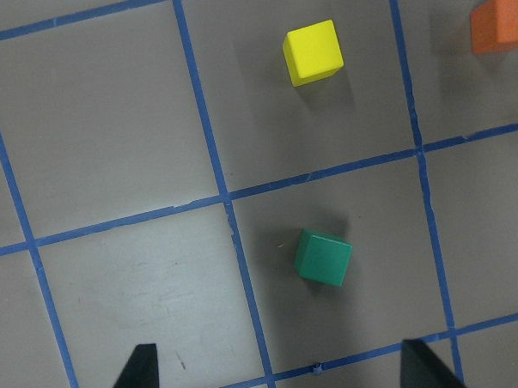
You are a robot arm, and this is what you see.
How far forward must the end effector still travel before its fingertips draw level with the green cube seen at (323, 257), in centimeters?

Something like 28.1 centimeters.

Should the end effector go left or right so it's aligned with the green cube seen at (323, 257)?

Right for the green cube seen at (323, 257).

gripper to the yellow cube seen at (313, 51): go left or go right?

Right, I think.

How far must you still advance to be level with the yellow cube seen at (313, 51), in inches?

Something like 11.1 inches.

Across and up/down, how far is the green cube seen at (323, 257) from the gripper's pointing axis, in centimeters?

You'd move 7.2 centimeters right and 3.0 centimeters down.

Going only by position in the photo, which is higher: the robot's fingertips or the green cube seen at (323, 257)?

In the photo, the green cube seen at (323, 257) appears higher than the robot's fingertips.

